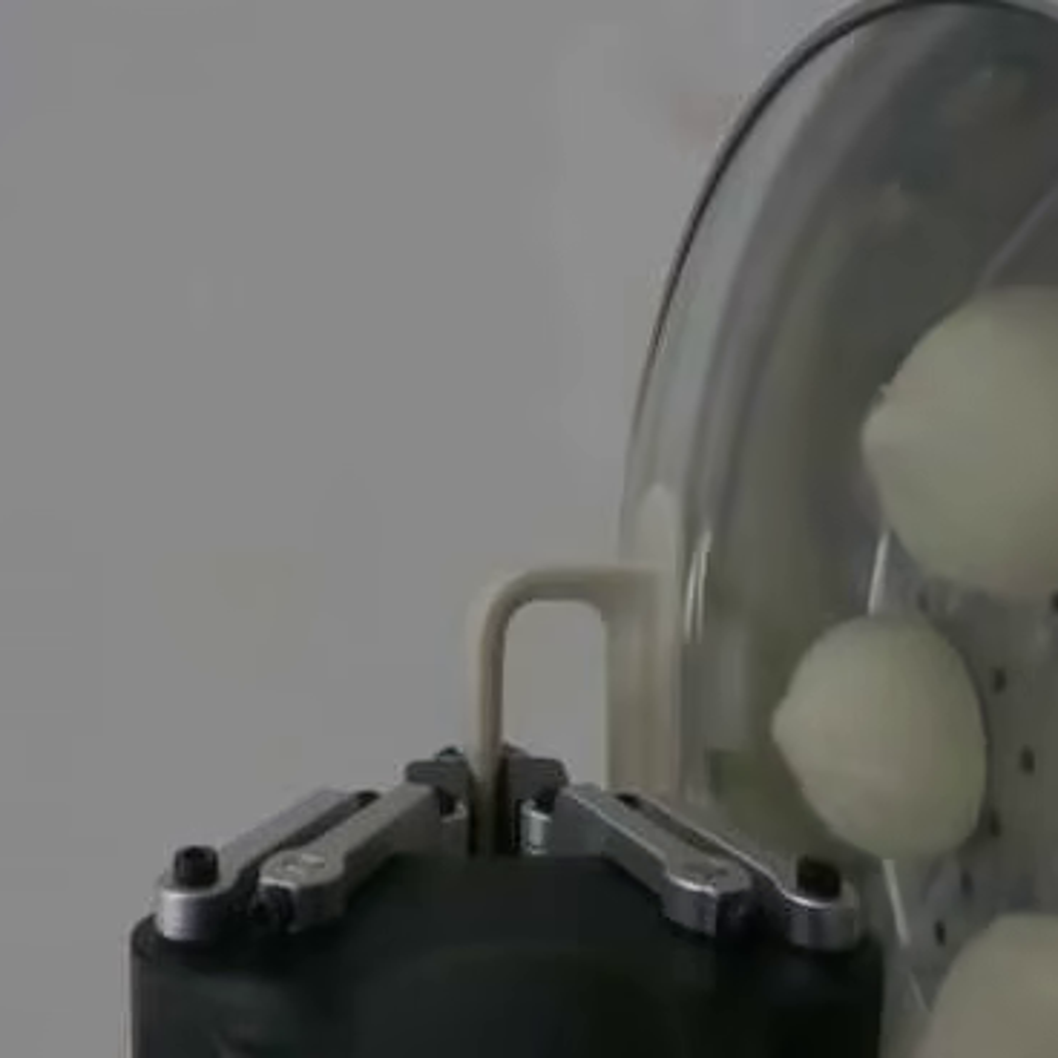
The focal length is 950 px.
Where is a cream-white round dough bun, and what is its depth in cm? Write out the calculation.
Position in the image: (1010, 432)
Edge pixels: (1012, 288), (1012, 596)
Size in pixels = 596 − 288 = 308 px
True size ≈ 7.8 cm
Distance = focal length × true size ÷ size in pixels = 950 × 7.8 ÷ 308 = 24.1 cm
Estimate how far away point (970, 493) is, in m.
0.232
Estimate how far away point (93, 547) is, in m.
0.546
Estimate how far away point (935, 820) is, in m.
0.273
